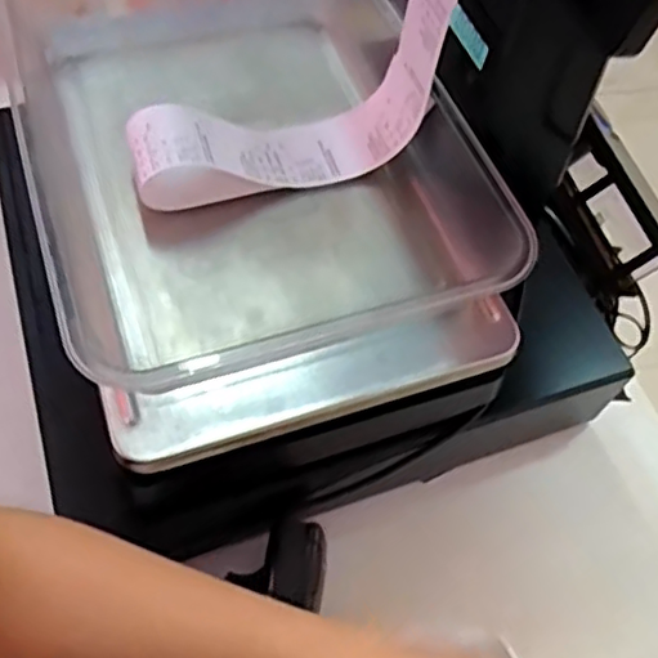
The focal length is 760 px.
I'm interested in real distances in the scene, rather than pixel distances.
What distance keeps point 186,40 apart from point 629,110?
4.566 feet

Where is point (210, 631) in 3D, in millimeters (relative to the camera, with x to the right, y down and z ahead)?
(-51, 131, 341)

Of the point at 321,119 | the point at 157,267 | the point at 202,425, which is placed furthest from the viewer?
the point at 321,119

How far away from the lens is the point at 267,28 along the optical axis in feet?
1.953

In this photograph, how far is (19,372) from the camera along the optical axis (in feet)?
2.154

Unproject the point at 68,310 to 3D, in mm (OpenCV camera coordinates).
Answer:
(-133, -9, 394)

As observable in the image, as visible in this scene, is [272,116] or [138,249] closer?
[138,249]

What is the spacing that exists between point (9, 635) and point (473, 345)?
0.291 m

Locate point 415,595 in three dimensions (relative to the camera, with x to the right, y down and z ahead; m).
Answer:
(0.067, 0.206, 0.603)

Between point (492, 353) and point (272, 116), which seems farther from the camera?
point (272, 116)

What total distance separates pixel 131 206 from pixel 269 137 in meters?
0.112

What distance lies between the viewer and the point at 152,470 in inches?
17.11

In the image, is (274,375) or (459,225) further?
(459,225)

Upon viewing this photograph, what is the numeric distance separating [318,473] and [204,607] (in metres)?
0.177

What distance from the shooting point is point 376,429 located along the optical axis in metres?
0.494

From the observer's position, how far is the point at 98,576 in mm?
337

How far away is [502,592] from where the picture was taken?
60.0cm

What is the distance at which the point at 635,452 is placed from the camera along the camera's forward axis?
799mm

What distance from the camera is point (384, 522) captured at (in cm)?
60.8

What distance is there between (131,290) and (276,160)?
136mm

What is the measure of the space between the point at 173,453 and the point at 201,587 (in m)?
0.095

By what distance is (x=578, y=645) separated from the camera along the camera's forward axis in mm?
581

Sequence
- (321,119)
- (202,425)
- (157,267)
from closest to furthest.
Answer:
1. (202,425)
2. (157,267)
3. (321,119)
